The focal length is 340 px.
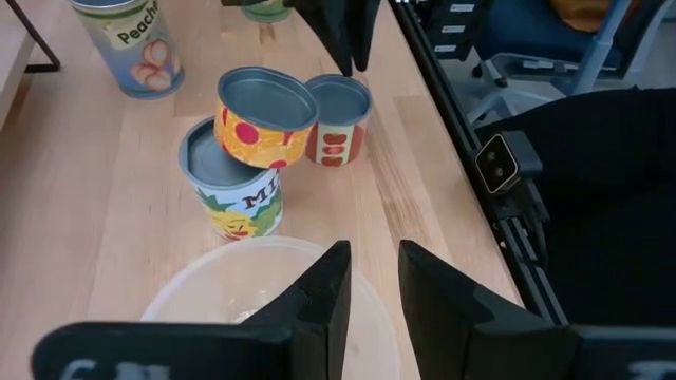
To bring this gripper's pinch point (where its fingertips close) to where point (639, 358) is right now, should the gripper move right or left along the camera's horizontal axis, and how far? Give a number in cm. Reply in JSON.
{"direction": "right", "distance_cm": 2.1}

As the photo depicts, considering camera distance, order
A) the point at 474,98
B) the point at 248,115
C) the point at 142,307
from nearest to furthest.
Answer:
the point at 248,115 → the point at 142,307 → the point at 474,98

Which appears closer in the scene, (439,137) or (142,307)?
(142,307)

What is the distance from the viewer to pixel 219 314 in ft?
0.799

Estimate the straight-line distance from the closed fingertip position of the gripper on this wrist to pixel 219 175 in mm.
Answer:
144

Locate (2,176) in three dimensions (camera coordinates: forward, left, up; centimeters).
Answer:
(28.9, 28.9, 1.4)

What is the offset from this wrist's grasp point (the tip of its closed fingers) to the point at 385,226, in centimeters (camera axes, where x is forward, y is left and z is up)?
(19.4, -2.8, -1.0)

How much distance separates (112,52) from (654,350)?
15.24 inches

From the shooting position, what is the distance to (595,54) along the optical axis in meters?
0.900

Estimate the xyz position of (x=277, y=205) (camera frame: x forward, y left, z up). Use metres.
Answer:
(0.270, 0.050, -0.009)

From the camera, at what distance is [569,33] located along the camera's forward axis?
102.2 cm

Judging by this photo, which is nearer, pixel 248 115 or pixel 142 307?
pixel 248 115

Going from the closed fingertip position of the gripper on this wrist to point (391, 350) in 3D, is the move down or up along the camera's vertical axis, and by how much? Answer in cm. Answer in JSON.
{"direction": "down", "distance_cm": 7.6}

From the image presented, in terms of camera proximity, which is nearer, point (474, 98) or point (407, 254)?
point (407, 254)

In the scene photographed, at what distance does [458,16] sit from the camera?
0.638 m

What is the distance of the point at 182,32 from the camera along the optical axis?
412 millimetres

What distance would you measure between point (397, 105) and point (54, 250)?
0.342m

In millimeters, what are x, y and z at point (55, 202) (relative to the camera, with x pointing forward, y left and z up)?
(282, 238, -7)

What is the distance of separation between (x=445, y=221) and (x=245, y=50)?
0.990 feet

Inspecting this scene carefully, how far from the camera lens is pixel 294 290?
71mm

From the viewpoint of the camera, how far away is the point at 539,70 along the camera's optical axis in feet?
3.529

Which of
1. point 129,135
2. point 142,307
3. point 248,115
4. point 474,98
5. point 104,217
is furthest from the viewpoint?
point 474,98

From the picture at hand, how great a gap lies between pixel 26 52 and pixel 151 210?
19.8cm

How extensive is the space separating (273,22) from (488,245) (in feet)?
1.217

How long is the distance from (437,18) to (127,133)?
0.562m

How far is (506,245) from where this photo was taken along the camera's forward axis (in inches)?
12.04

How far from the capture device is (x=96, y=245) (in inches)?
10.50
